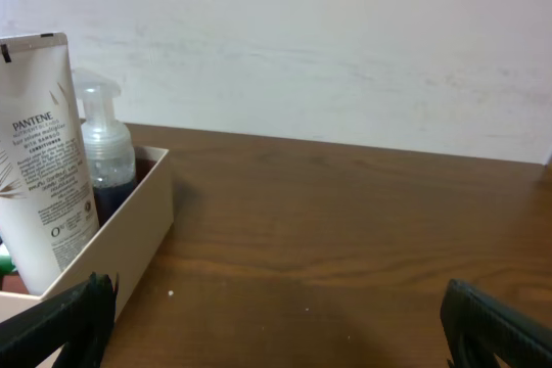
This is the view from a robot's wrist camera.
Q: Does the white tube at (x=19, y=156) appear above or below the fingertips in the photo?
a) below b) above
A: b
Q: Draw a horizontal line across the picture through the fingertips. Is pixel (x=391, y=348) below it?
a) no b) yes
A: b
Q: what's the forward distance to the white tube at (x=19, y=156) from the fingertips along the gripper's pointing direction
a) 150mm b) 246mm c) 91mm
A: c
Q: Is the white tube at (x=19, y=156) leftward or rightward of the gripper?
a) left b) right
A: a
